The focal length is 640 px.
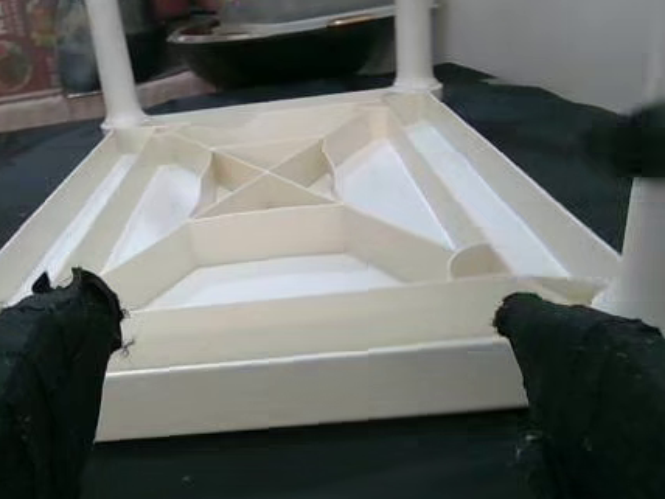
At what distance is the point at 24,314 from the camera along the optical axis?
0.257ft

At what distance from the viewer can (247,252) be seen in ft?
1.15

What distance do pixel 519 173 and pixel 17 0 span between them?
84.3 centimetres

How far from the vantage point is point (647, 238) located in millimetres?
218

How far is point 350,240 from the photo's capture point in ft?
1.15

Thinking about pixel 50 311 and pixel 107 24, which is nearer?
pixel 50 311

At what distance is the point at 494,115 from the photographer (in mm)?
601

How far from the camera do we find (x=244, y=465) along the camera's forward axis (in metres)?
0.23

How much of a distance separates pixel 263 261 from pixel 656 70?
0.22 meters

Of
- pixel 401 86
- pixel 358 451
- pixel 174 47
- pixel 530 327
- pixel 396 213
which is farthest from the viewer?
pixel 174 47

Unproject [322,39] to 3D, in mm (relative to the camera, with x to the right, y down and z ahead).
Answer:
(-13, -257, 772)

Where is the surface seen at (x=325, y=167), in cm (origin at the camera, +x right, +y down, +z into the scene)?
(-0.6, -6.3, 48.5)

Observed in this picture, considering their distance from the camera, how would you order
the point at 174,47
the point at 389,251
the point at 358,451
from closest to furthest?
the point at 358,451, the point at 389,251, the point at 174,47

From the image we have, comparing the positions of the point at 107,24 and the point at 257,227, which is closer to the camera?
the point at 257,227

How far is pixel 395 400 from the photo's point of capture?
9.24 inches

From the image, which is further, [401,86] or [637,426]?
[401,86]

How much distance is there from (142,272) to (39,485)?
0.25 meters

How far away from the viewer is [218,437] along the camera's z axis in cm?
24.3

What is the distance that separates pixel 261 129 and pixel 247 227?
252mm

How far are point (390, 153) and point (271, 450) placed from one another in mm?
329

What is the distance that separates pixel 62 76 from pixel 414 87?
588 mm

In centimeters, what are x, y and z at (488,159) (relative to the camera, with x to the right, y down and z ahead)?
(9.9, -5.7, 41.2)

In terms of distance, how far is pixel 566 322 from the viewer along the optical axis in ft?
0.29
